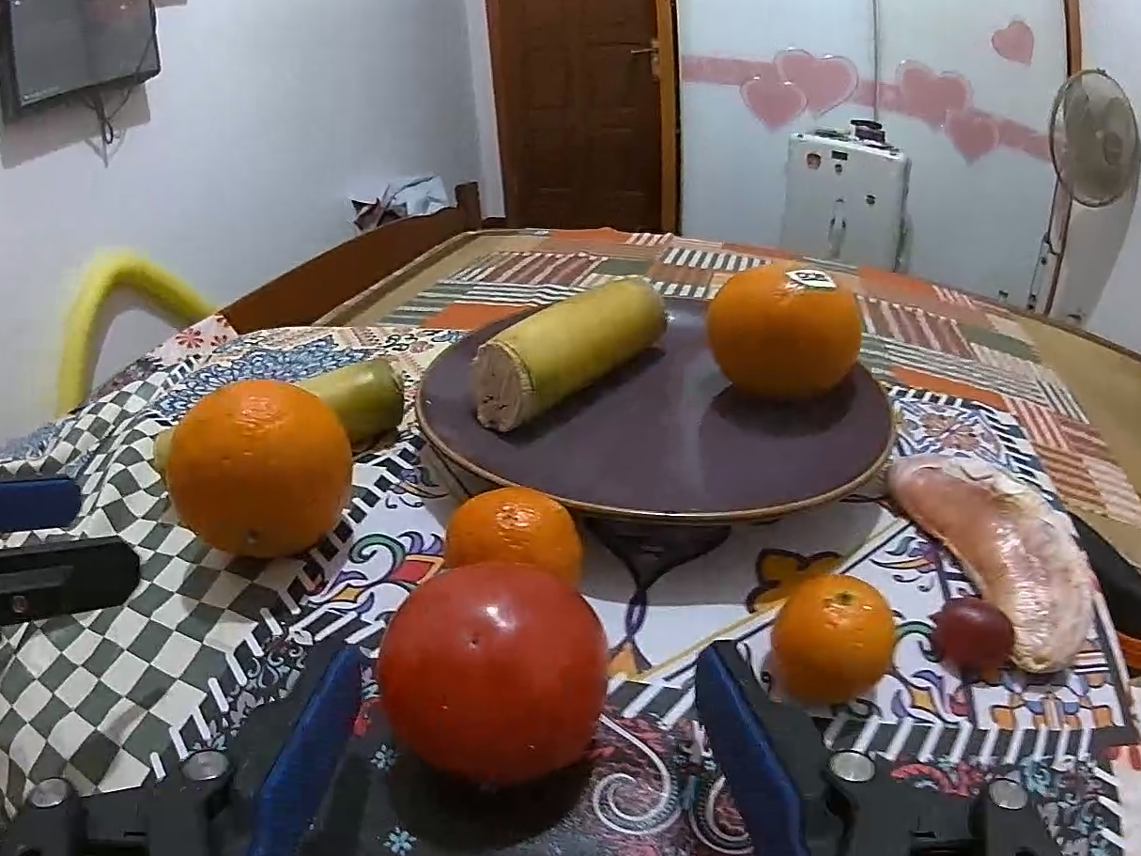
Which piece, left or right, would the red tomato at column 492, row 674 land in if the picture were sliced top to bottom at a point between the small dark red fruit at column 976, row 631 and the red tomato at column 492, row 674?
left
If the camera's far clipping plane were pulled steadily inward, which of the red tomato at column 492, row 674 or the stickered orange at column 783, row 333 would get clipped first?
the stickered orange
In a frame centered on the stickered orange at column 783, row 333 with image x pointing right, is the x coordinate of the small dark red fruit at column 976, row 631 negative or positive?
positive
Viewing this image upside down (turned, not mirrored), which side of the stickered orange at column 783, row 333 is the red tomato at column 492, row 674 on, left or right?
right
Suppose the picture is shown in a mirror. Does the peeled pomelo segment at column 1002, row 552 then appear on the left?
yes
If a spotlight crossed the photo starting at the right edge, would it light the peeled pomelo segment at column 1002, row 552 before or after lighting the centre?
before
